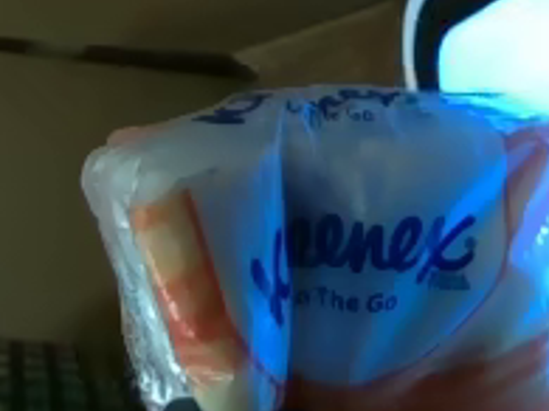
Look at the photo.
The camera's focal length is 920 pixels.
Work out whether pixel [313, 358] or pixel [38, 288] is the more distant one. Answer: Pixel [38, 288].
Work out whether pixel [249, 336] or pixel [111, 91] is the more distant one. Answer: Pixel [111, 91].
Work out whether pixel [437, 54] or pixel [35, 71] is the more distant one. Answer: Pixel [35, 71].
How far does pixel [4, 142] sit from pixel [35, 71]? Answer: 7.7 cm.
In the actual world, pixel [38, 288] is how far from pixel [437, 54]? Answer: 83.1 cm.
Need depth of pixel [4, 142] from the camera. Answer: 90.7 cm.
What's the length of the vector from pixel [249, 336] to pixel [111, 91]? Answer: 86.8 cm.
